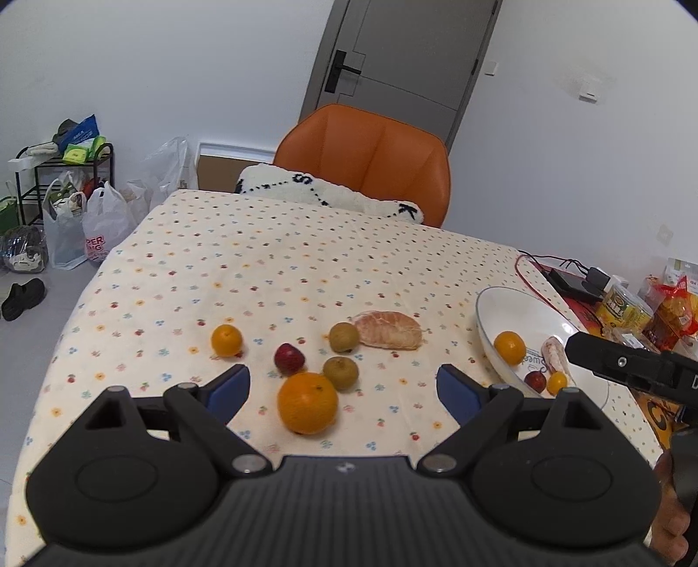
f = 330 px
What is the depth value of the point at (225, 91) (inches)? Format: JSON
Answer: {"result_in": 51.4}
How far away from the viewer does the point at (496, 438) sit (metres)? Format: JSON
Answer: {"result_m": 0.072}
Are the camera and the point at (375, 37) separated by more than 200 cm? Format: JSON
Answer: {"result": false}
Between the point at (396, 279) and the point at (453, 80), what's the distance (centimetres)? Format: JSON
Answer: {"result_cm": 165.8}
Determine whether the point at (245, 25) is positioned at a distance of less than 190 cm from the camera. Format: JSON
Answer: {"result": true}
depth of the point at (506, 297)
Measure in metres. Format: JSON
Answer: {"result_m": 0.388}
